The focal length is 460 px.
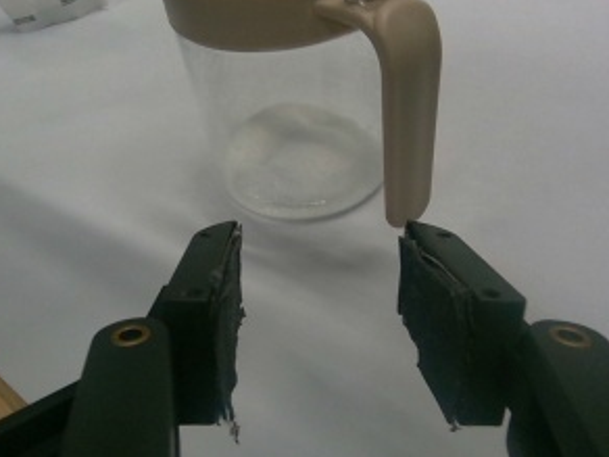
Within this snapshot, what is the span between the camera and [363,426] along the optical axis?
13.5cm

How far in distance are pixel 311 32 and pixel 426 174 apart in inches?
2.08

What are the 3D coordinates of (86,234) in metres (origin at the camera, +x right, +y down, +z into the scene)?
(-0.097, 0.003, 0.197)

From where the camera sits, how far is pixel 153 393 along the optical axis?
0.057 metres

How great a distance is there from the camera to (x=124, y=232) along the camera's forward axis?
0.196 metres

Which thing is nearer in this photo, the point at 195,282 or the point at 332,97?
the point at 195,282

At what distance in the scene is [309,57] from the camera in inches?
5.15

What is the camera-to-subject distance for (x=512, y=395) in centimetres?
7.0

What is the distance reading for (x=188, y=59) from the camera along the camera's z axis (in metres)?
0.153

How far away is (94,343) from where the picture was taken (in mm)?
66

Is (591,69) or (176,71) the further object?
(176,71)

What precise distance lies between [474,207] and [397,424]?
9.4 cm

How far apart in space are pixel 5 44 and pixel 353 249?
340mm

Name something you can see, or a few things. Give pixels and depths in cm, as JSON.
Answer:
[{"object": "jar", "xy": [301, 107], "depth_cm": 14.3}]

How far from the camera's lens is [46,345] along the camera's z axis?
6.33 inches

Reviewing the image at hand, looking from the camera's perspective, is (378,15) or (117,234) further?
(117,234)

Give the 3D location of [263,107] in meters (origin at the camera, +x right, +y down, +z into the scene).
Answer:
(-0.013, -0.039, 0.145)

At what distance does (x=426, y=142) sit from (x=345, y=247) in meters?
0.061
